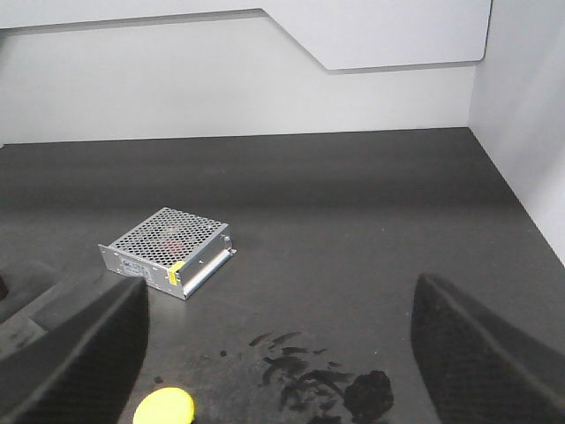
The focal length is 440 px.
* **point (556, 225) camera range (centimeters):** 49.9
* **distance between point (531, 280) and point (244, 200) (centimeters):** 38.7
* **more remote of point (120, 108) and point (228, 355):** point (120, 108)
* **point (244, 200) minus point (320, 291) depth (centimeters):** 18.9
